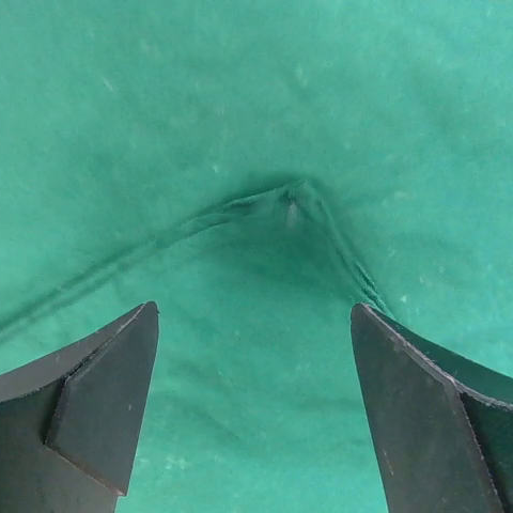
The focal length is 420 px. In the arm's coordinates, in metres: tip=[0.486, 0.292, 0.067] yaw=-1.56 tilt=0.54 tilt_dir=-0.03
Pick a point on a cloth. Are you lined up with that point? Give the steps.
Cloth: at (249, 320)
Spot straight below the gripper: (252, 268)
Error right in the picture ~ -0.001 m
Error up in the picture ~ -0.027 m
Picture right, in the arm's axes = (cos(yaw), sin(yaw)) = (cos(-1.56), sin(-1.56)) = (0.011, -1.000)
Picture up, in the arm's axes = (-sin(yaw), cos(yaw)) = (1.000, 0.011)
Move = error right * picture right + error up * picture up = -0.001 * (0.011, -1.000) + (-0.027) * (1.000, 0.011) = (-0.027, 0.001) m
Target = tip + move = (0.486, 0.292) + (-0.027, 0.001) = (0.459, 0.293) m
Distance to move = sqrt((-0.027)**2 + 0.001**2) = 0.027 m
Lined up (within 0.02 m)? 0.027 >= 0.02, so no
